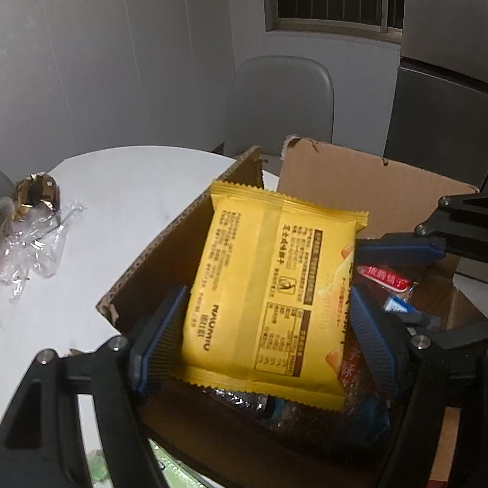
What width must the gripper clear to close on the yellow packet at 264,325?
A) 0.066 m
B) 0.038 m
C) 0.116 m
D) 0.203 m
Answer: A
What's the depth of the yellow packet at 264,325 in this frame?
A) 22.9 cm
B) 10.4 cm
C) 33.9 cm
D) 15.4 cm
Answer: B
